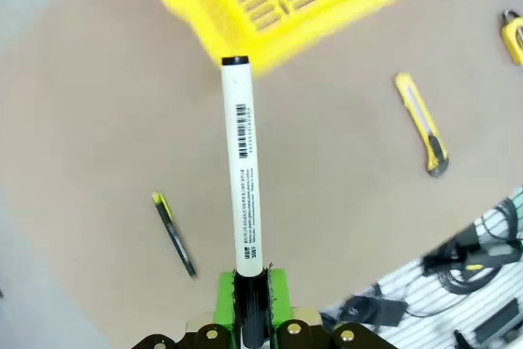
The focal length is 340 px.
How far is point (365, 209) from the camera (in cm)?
43.4
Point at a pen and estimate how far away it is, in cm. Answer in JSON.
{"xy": [163, 209], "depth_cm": 45.3}
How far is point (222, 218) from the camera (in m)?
0.456
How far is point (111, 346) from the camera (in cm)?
173.2
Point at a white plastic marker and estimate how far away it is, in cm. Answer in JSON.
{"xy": [240, 123], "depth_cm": 11.1}
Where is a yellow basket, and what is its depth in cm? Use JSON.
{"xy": [262, 10], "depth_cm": 36.7}
